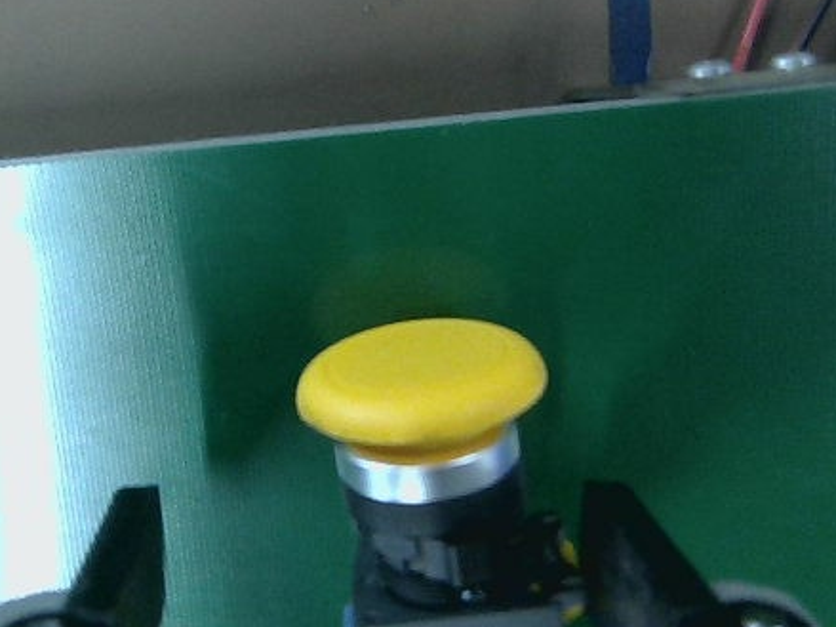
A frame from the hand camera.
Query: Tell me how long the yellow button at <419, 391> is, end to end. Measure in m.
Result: 0.040
